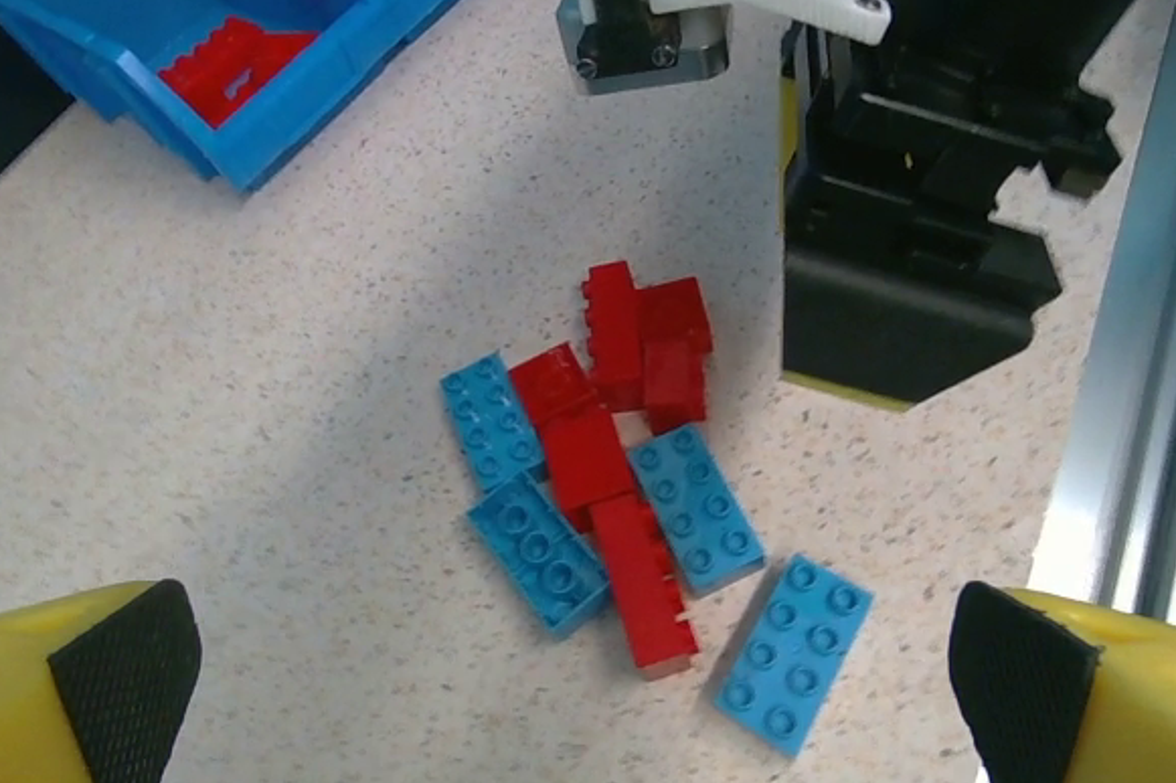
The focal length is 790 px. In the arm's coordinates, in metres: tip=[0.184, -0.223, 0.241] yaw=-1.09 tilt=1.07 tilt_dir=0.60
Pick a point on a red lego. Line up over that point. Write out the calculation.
Red lego: pixel (630, 541)
Going straight down, the gripper lands at: (709, 780)
Error right in the image ≈ -0.021 m
Error up in the image ≈ 0.080 m
Image right, in the arm's axes = (cos(yaw), sin(yaw)) = (cos(-1.09), sin(-1.09)) = (0.462, -0.887)
Image up, in the arm's axes = (-sin(yaw), cos(yaw)) = (0.887, 0.462)
Move = error right * image right + error up * image up = -0.021 * (0.462, -0.887) + 0.080 * (0.887, 0.462) = (0.061, 0.056) m
Goal = tip + move = (0.184, -0.223) + (0.061, 0.056) = (0.245, -0.167) m
Distance to move = sqrt(0.061^2 + 0.056^2) = 0.083 m
Lined up to begin with (within 0.02 m)? 0.083 >= 0.02, so no
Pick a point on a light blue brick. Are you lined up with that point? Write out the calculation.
Light blue brick: pixel (553, 569)
Going straight down, the gripper lands at: (709, 780)
Error right in the image ≈ -0.054 m
Error up in the image ≈ 0.073 m
Image right, in the arm's axes = (cos(yaw), sin(yaw)) = (cos(-1.09), sin(-1.09)) = (0.462, -0.887)
Image up, in the arm's axes = (-sin(yaw), cos(yaw)) = (0.887, 0.462)
Move = error right * image right + error up * image up = -0.054 * (0.462, -0.887) + 0.073 * (0.887, 0.462) = (0.040, 0.082) m
Goal = tip + move = (0.184, -0.223) + (0.040, 0.082) = (0.224, -0.141) m
Distance to move = sqrt(0.040^2 + 0.082^2) = 0.091 m
Lined up (within 0.02 m)? 0.091 >= 0.02, so no
